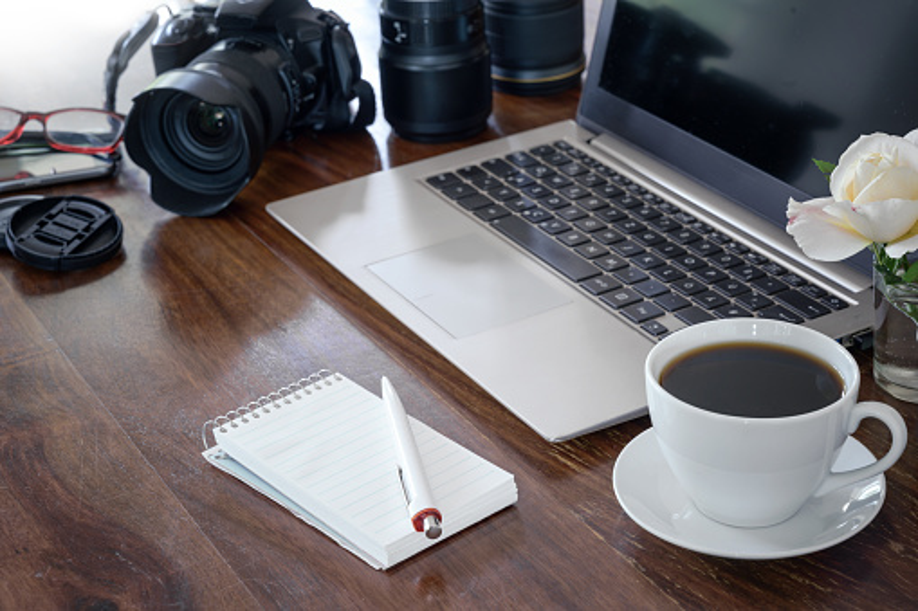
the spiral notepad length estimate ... 17.2 cm
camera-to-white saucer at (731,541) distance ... 88.7 cm
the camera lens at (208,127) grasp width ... 9.6 cm
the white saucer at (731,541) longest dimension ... 13.3 cm
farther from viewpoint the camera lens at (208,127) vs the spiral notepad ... the camera lens
